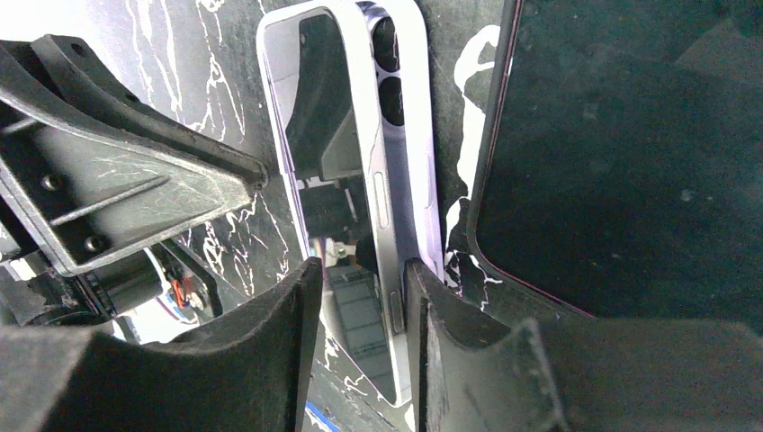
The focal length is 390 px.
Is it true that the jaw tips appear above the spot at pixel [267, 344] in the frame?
Yes.

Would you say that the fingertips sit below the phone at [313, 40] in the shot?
Yes.

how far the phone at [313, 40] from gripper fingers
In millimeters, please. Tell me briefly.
Straight-line range from the fingertips to the phone at [313, 40]: 80 millimeters.

